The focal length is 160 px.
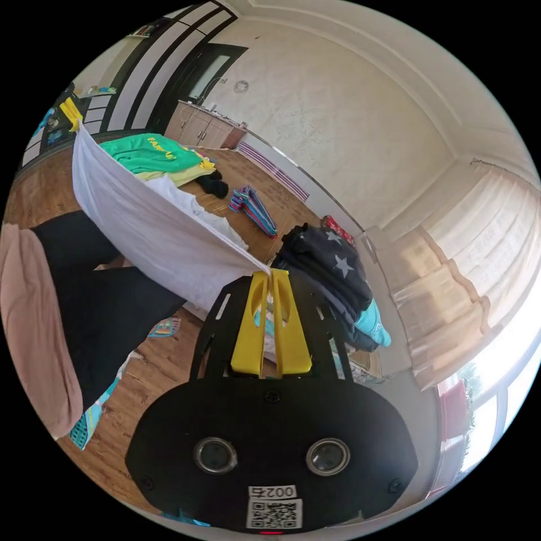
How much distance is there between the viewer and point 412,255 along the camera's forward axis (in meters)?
1.325

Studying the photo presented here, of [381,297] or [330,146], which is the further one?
[330,146]

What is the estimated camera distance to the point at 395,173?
1.678m

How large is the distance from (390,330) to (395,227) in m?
1.646

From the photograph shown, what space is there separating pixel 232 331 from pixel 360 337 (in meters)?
0.717

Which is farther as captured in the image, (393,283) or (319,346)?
(393,283)

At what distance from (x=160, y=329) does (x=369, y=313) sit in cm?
110.7

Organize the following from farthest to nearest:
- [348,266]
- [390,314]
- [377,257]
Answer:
1. [377,257]
2. [390,314]
3. [348,266]

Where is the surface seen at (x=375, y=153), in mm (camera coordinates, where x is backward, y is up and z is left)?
(-1616, 1770, -1512)

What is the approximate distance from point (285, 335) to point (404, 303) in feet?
5.184

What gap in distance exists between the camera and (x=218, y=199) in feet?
2.943

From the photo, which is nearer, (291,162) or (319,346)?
(319,346)

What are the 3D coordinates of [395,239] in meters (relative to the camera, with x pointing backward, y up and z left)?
(-1.737, 0.481, -1.689)

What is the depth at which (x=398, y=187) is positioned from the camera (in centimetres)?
177.2

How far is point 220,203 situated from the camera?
2.897 ft

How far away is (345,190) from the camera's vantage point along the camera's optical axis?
2082 millimetres

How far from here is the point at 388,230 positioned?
6.570 ft

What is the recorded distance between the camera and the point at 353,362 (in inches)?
33.57

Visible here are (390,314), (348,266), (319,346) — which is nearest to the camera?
(319,346)

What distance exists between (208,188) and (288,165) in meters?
1.787

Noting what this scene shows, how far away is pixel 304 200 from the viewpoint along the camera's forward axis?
7.588 feet

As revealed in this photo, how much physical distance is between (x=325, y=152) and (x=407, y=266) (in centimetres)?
188.7

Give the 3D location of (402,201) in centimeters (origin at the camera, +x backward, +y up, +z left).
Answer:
(-187.1, 117.7, -211.0)
